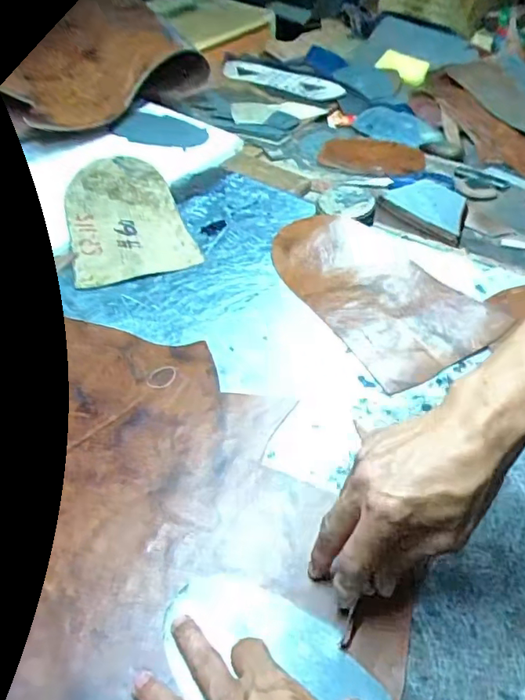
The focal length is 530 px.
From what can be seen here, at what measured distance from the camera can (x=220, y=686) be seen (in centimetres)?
28.7

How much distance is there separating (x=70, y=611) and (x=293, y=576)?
156mm

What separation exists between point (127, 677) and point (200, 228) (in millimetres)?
521

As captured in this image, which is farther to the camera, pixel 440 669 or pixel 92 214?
pixel 92 214

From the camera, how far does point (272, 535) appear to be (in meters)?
0.40

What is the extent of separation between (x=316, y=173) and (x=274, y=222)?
19.0 cm

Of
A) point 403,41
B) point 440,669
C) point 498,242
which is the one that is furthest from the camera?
point 403,41

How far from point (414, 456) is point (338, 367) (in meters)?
0.21

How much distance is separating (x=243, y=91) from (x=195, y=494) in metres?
0.89

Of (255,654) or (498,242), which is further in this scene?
(498,242)

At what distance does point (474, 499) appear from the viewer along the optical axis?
1.005 feet

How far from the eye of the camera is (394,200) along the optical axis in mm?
734

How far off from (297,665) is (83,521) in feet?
0.62

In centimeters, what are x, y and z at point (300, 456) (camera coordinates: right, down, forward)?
(3.2, 9.0, 44.8)

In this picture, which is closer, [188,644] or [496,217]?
[188,644]

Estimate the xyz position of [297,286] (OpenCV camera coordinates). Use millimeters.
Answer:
(40, -74, 614)

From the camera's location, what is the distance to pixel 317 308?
0.59 meters

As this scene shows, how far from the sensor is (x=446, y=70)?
3.536ft

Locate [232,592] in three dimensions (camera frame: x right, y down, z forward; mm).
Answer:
(-21, 171, 372)

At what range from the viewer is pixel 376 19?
128.0 centimetres

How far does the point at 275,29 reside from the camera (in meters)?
1.21

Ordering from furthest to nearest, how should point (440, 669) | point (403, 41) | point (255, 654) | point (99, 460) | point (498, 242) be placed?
point (403, 41), point (498, 242), point (99, 460), point (440, 669), point (255, 654)

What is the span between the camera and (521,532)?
395 millimetres
